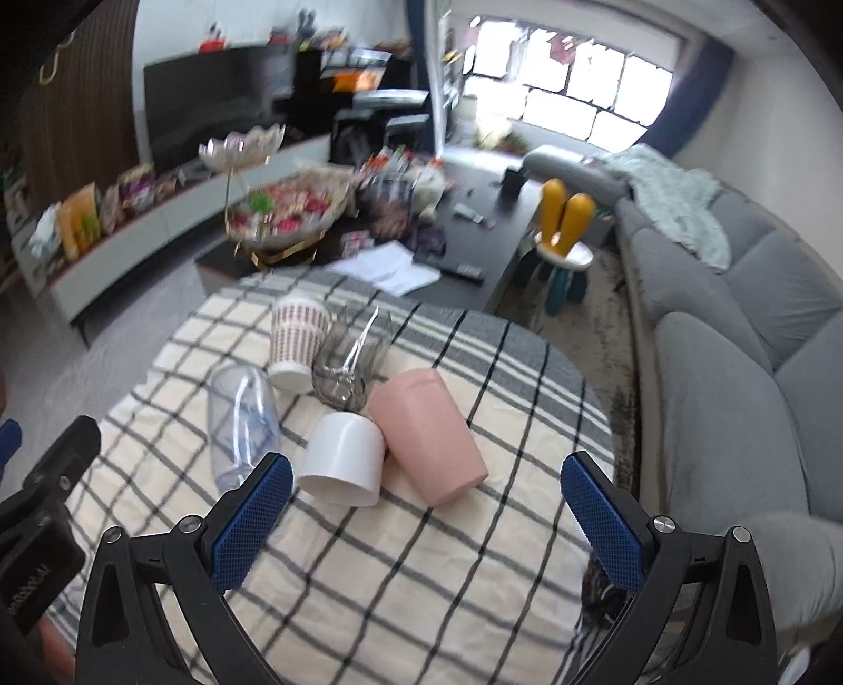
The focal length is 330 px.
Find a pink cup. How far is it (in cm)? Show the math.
Position in the image: (414, 410)
Endpoints: (393, 454), (462, 417)
Span in pixels = √((462 − 393)² + (454 − 417)²) = 78 px
Real span ≈ 6.5 cm
Depth = focal length × real span / span in pixels = 330 × 6.5 / 78 = 27.5 cm
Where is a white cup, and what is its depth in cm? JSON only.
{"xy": [343, 460], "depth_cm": 22.7}
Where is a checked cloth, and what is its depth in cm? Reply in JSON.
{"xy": [396, 590], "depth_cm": 21.7}
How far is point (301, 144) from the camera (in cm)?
163.5
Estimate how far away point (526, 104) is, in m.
3.117
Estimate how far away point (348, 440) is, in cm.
24.0
